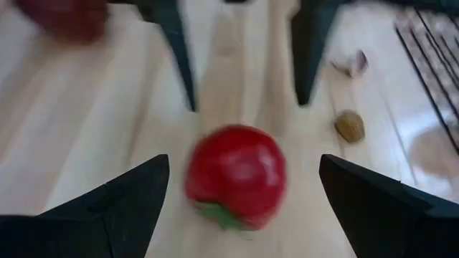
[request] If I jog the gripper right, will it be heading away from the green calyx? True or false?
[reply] True
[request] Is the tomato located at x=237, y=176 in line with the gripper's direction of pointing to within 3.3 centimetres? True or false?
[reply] True
